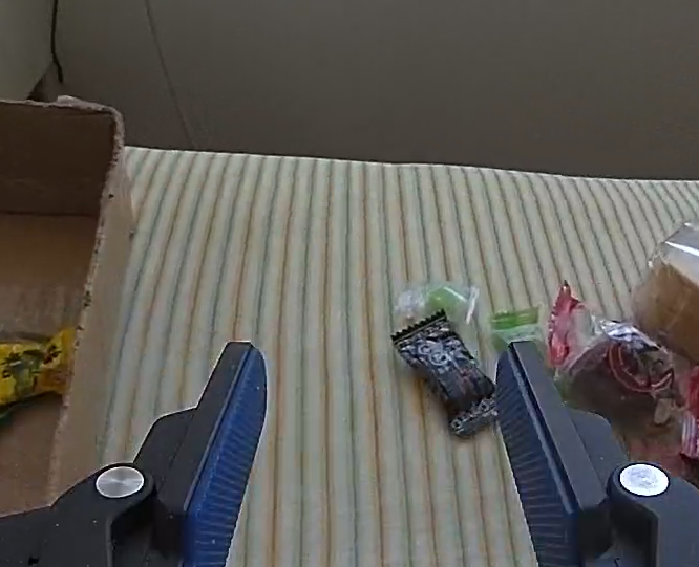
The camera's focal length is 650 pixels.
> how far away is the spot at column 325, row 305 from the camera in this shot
Approximately 285 mm.
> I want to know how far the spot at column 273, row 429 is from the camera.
About 241 mm.
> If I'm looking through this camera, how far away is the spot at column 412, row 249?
Around 313 mm.
